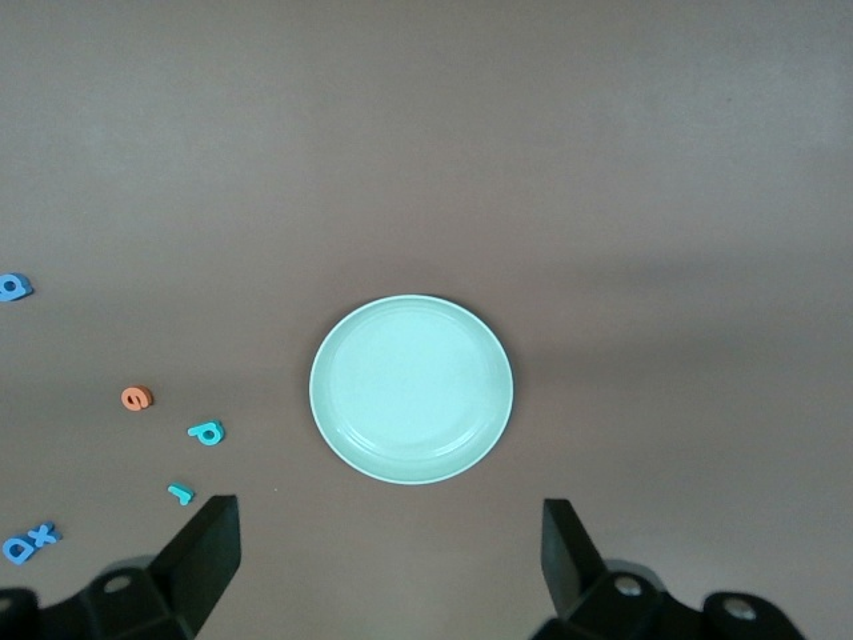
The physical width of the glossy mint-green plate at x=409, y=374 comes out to 198 mm.
